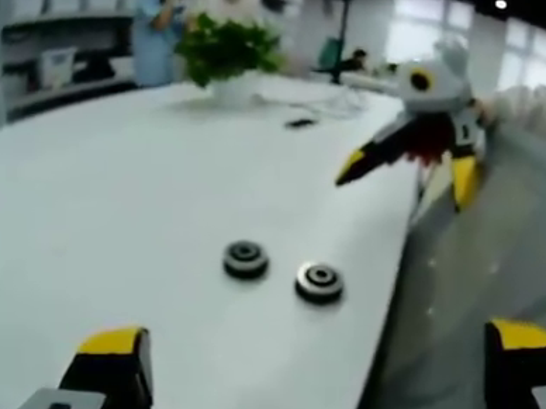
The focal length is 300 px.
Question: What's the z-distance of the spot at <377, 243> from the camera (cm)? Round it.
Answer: 34 cm

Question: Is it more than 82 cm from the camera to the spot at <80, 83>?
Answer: yes

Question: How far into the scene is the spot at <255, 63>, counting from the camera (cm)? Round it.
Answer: 83 cm

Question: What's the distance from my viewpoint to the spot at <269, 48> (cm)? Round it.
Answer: 83 cm

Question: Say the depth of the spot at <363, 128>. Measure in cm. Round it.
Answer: 85 cm

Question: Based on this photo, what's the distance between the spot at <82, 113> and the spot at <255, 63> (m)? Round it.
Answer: 0.59 m

